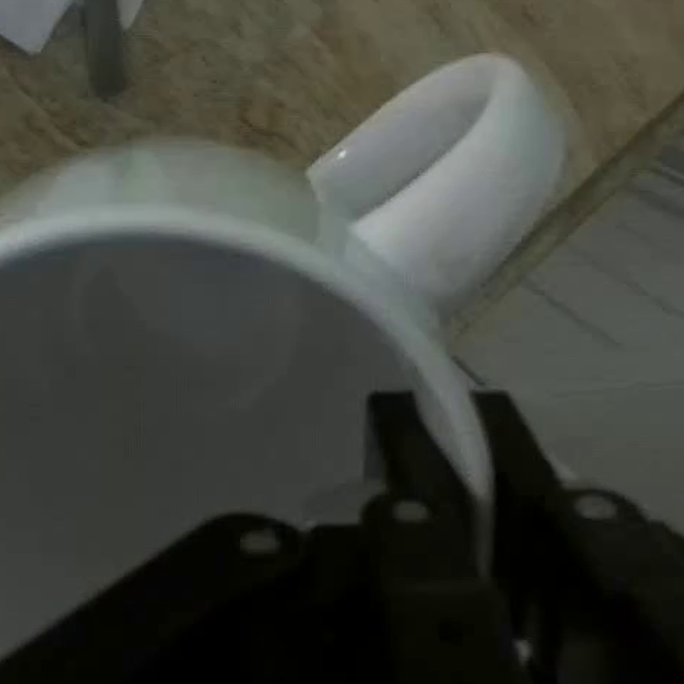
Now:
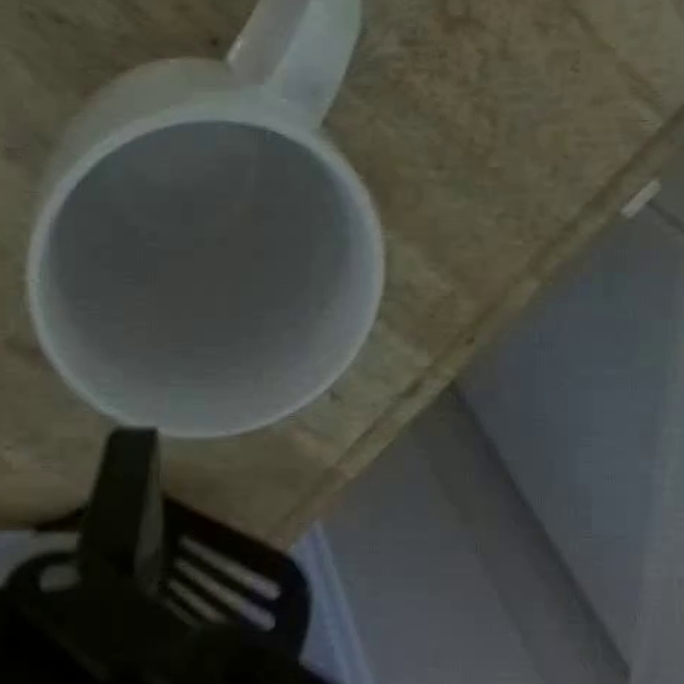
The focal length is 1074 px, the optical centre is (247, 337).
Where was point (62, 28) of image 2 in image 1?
out of view
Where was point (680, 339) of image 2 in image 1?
hidden
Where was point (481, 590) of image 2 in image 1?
out of view
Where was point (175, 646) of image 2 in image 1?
on the gripper
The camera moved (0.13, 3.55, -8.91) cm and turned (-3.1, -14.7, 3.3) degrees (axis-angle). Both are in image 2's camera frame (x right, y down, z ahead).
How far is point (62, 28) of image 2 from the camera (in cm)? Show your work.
Match in image 1: out of view, so can't triangulate
Depth ≈ 35.0 cm
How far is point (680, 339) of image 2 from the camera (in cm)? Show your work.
Match in image 1: hidden, so can't triangulate
Depth ≈ 55.0 cm
